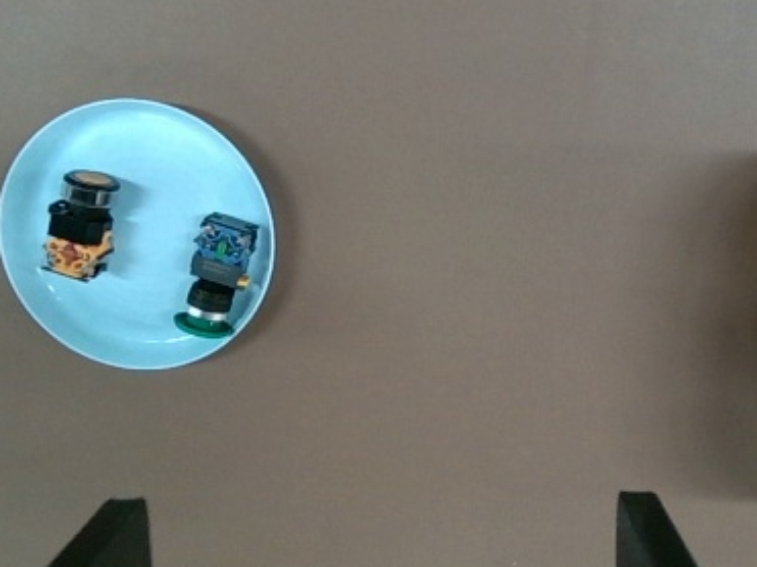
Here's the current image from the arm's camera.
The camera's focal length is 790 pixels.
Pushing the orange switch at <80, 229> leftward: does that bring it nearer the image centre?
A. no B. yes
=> A. no
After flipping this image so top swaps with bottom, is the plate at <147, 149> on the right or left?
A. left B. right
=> A. left
